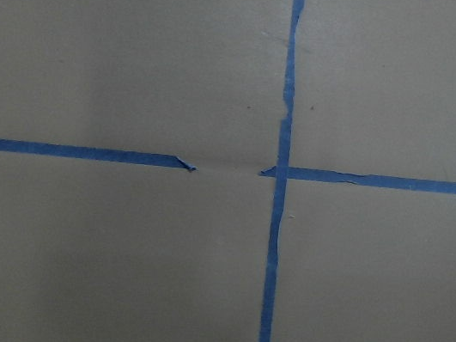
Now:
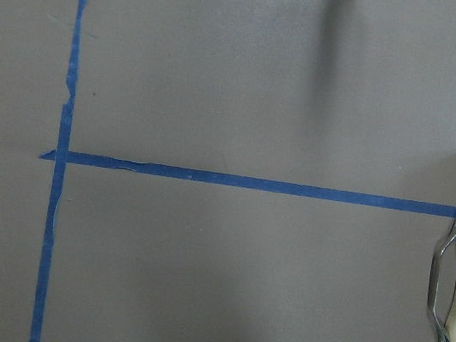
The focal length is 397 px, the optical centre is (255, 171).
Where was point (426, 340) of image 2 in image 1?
out of view
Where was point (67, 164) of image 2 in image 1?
[288, 180]
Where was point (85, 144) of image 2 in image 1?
[305, 159]
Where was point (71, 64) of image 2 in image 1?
[288, 80]
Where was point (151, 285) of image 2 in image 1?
[380, 302]
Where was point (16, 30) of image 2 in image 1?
[231, 48]
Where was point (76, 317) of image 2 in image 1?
[304, 341]
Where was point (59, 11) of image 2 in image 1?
[273, 28]
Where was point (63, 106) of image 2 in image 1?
[282, 121]
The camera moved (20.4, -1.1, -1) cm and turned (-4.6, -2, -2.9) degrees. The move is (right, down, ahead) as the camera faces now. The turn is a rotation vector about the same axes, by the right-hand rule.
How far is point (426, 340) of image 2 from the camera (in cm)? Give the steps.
In image 1: out of view, so can't triangulate
Depth ≈ 35.5 cm
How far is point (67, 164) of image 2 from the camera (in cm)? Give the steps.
In image 1: (288, 180)
Lens distortion: small
Corrected for the turn = (288, 180) rotated by (4.6, 2, 2.9) degrees = (302, 150)
Parallax in x = 302 - 67 = 235 px
Pixels from centre = 302 - 255 = 47 px
Depth = (focal length * move right - pixels from centre * move ahead) / parallax = (397 * 20.4 - 47 * (-1)) / 235 = (8098.8 - (-47)) / 235 = 8145.8 / 235 = 34.7 cm
